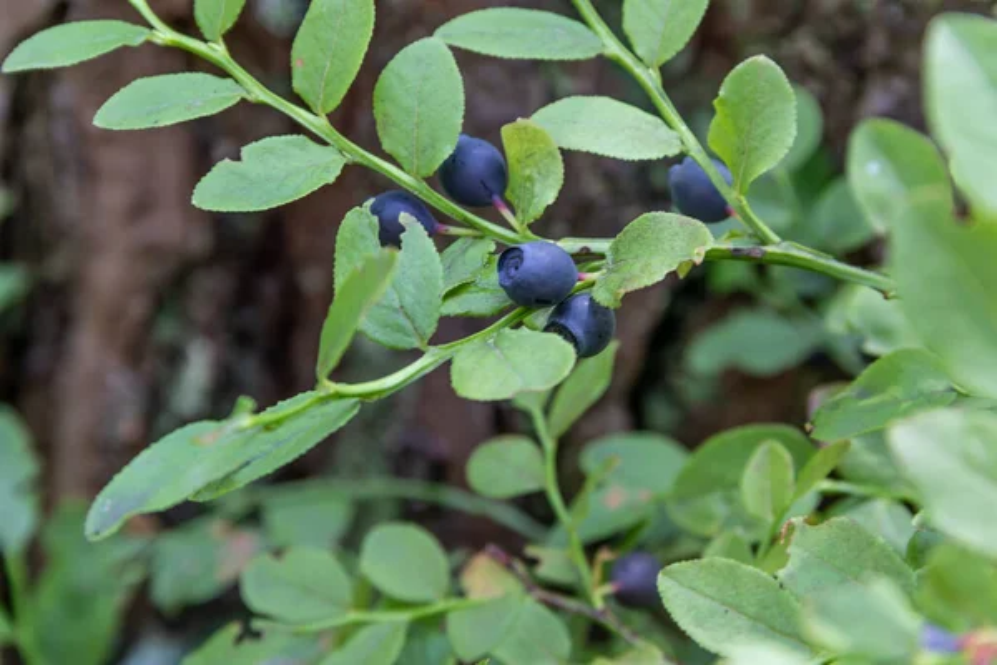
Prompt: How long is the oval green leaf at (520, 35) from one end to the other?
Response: It's about 17 millimeters long.

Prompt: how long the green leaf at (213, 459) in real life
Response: Around 24 millimeters long.

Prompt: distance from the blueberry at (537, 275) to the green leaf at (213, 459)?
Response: ~33 millimeters

